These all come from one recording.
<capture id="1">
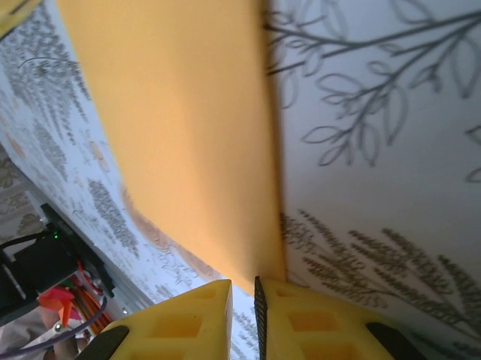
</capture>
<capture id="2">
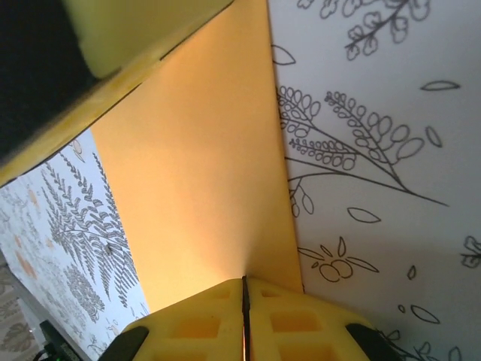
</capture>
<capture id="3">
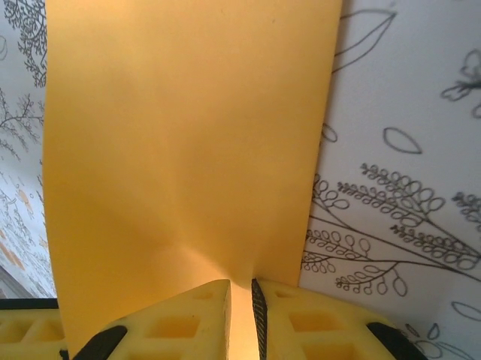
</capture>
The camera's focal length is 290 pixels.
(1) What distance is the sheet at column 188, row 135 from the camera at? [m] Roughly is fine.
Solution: 0.08
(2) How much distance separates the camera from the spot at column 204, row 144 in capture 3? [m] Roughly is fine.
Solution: 0.08
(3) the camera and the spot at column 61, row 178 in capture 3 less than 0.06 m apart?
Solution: nope
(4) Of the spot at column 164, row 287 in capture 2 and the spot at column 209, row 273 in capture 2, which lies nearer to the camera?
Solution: spot at column 209, row 273 in capture 2
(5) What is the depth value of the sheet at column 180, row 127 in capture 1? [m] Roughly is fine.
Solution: 0.08
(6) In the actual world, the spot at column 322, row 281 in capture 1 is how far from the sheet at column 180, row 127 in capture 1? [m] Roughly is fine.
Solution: 0.06
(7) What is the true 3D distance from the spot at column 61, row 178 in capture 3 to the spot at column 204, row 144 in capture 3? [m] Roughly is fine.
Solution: 0.07
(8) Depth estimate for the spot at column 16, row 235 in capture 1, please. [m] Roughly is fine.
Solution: 0.64
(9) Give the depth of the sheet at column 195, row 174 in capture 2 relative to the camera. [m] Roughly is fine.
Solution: 0.09
